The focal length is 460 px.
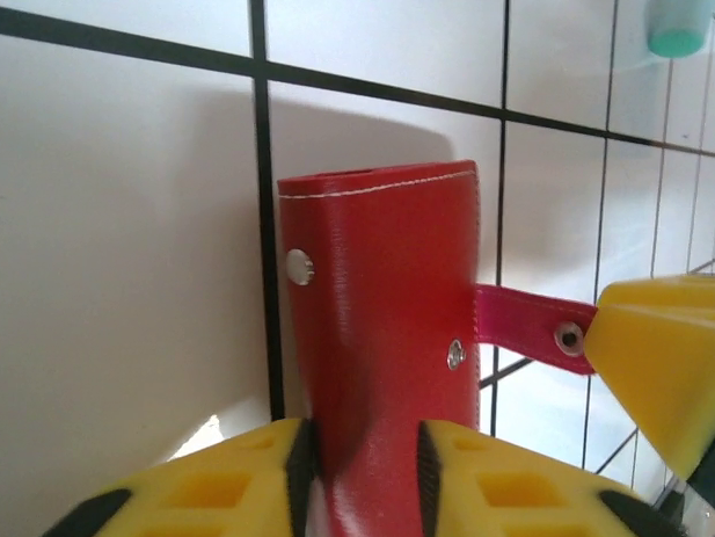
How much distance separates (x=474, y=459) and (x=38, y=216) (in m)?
0.081

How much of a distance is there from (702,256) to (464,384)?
40.8 cm

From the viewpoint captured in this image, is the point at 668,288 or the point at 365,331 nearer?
the point at 365,331

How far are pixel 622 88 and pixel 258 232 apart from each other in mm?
227

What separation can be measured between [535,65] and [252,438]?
6.66 inches

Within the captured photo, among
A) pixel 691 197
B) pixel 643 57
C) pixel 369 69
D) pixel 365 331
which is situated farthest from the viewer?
pixel 691 197

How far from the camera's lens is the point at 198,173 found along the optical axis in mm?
92

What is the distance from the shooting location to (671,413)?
9.9 centimetres

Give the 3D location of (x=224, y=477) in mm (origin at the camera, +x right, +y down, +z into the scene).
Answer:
(-21, 33, 71)

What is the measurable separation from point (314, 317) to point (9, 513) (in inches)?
2.40

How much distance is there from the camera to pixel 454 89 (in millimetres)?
145

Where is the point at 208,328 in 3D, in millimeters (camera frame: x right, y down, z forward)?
(-32, 13, 97)

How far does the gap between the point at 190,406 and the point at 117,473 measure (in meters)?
0.018

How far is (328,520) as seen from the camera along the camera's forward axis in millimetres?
101

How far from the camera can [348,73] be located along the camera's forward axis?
0.115 m

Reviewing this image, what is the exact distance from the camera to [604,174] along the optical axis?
0.769ft

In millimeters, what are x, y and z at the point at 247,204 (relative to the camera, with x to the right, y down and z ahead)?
(-24, -14, 100)

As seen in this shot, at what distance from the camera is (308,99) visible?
0.108m

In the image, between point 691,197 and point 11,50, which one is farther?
point 691,197

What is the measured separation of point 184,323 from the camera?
9.3cm

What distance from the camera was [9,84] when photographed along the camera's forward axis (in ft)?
0.232

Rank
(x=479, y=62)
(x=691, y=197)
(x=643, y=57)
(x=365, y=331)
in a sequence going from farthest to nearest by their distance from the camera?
(x=691, y=197) → (x=643, y=57) → (x=479, y=62) → (x=365, y=331)

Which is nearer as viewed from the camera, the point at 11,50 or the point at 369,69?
the point at 11,50
